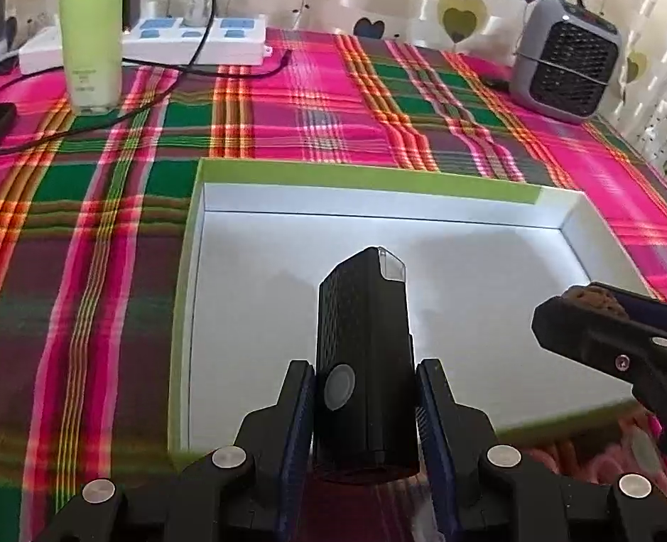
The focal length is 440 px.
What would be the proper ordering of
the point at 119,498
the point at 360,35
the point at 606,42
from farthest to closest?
the point at 360,35 > the point at 606,42 > the point at 119,498

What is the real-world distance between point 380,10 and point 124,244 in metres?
0.451

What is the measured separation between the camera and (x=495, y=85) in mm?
452

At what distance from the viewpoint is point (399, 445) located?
0.323 feet

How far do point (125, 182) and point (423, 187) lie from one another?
0.574 feet

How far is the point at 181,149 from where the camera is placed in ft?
0.874

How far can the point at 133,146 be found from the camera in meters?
0.262

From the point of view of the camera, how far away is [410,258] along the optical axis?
0.234 metres

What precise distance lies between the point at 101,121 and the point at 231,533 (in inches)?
12.07

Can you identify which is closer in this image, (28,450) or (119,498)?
(119,498)

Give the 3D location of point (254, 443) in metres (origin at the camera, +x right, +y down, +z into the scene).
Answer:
(-0.017, 0.036, 0.086)

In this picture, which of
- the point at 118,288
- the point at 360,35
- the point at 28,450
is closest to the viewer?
the point at 28,450

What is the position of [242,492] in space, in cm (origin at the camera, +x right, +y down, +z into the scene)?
(-1.8, 4.2, 7.4)

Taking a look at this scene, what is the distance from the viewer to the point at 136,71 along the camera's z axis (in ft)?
1.105

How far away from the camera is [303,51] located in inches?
16.41

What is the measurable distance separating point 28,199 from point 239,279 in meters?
0.148

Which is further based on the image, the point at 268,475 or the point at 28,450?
the point at 28,450

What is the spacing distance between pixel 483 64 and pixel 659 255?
1.132ft

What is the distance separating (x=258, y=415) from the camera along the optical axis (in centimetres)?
9.6

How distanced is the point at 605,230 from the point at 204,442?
0.250m

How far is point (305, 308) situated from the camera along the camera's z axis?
200 mm

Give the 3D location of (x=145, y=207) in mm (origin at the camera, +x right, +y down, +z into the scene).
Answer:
(-105, -34, 226)
